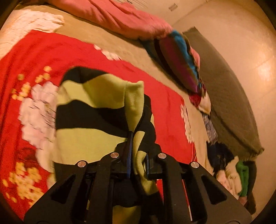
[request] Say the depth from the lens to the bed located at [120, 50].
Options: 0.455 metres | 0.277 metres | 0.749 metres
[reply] 0.455 metres
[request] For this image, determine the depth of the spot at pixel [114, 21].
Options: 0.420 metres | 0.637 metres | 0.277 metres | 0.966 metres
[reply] 0.420 metres
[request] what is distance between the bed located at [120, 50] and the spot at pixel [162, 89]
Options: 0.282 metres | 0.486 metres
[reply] 0.282 metres
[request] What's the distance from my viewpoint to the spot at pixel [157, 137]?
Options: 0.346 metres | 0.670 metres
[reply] 0.346 metres
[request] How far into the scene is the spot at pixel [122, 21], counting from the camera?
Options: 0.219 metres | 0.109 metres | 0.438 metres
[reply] 0.438 metres
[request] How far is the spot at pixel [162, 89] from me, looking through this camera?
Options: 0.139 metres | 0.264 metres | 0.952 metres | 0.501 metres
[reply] 0.501 metres
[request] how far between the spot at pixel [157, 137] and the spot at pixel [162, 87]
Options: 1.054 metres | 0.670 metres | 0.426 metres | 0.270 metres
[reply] 0.270 metres
